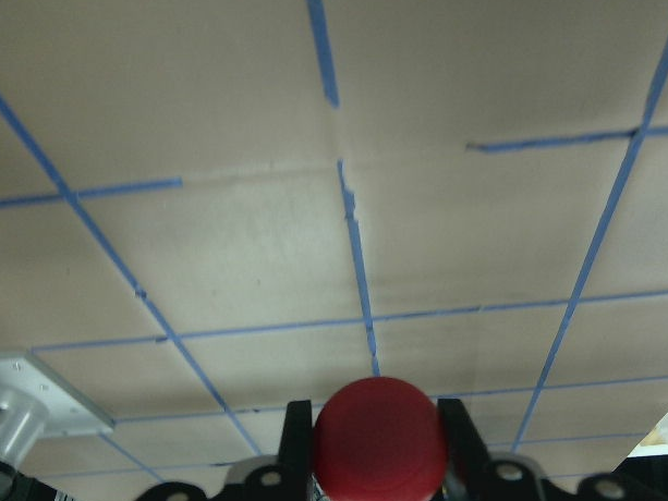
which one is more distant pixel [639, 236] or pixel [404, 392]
Pixel [639, 236].
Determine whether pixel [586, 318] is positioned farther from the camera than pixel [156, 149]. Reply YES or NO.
YES.
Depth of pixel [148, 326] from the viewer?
60.3 centimeters.
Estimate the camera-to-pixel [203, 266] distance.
51.9 centimeters.
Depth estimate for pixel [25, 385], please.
68.8 centimeters.
